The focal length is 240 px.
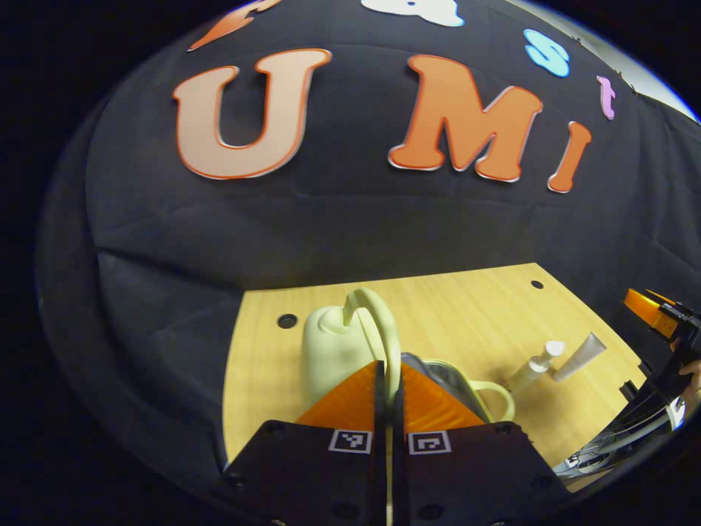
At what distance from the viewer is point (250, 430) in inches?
12.24

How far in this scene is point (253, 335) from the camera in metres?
0.537

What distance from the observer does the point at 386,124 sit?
1.257 ft

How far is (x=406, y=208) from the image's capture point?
0.537 metres

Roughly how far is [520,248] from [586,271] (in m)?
0.542

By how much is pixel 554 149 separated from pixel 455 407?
684mm

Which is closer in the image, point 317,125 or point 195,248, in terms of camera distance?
point 317,125

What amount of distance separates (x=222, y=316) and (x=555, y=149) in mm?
1110

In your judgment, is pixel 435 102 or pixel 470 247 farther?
pixel 470 247

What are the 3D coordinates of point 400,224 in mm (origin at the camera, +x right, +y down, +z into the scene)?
(120, -107, 571)

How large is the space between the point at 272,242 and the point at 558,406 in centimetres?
80.9

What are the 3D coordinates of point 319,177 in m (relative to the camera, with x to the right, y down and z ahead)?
(-0.069, -0.197, 0.461)

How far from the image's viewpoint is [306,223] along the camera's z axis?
1.776 feet

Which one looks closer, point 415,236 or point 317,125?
point 317,125

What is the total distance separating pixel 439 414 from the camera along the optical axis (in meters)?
0.077

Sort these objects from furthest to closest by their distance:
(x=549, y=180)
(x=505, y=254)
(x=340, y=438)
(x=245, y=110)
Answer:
(x=505, y=254) → (x=549, y=180) → (x=245, y=110) → (x=340, y=438)

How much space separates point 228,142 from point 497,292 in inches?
33.66

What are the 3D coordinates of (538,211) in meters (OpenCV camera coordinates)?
(0.535, -0.180, 0.522)

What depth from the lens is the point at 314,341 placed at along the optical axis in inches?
7.56

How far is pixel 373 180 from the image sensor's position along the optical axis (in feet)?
1.562

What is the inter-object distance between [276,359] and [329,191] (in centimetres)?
43.0

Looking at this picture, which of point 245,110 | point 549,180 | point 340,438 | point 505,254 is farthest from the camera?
point 505,254

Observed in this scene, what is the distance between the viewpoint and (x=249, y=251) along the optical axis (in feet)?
1.892
